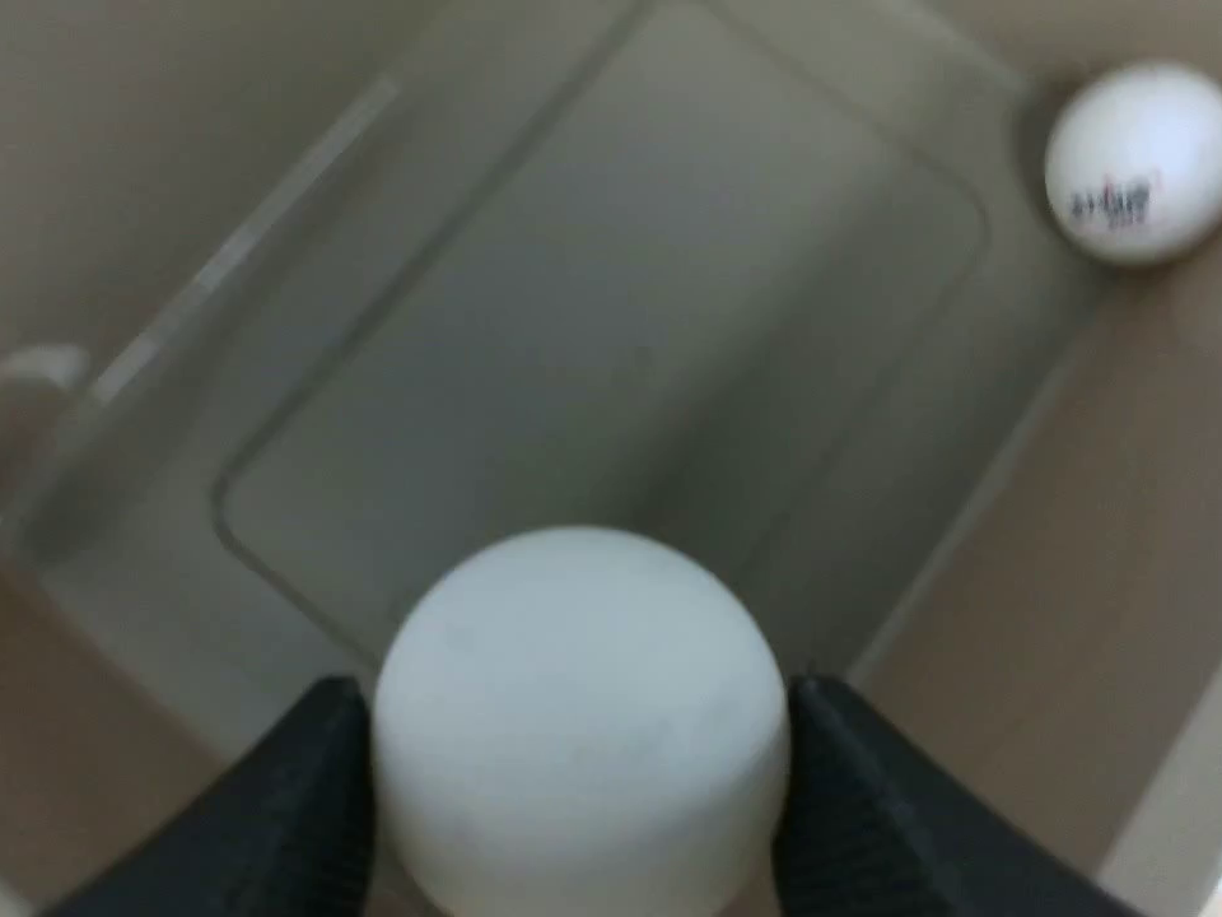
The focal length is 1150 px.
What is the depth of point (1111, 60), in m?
0.276
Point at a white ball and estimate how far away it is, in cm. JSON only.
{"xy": [582, 736], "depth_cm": 9.7}
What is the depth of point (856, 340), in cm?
28.3
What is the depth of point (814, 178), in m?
0.293
